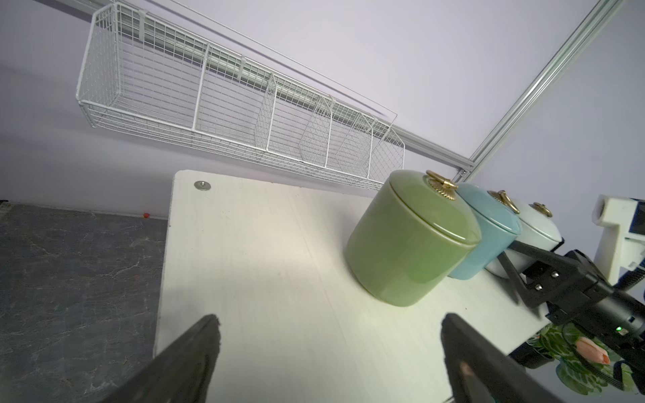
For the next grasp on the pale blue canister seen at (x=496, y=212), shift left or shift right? It's right for the pale blue canister seen at (x=496, y=212).
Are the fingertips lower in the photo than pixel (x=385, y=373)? No.
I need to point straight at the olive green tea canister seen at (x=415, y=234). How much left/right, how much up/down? Jog 2.3 in right and 0.1 in up.
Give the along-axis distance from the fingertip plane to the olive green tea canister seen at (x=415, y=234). Around 2.4 in forward.
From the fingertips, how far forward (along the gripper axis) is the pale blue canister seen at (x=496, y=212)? 4.8 in.
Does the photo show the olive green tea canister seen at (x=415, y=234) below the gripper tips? No.
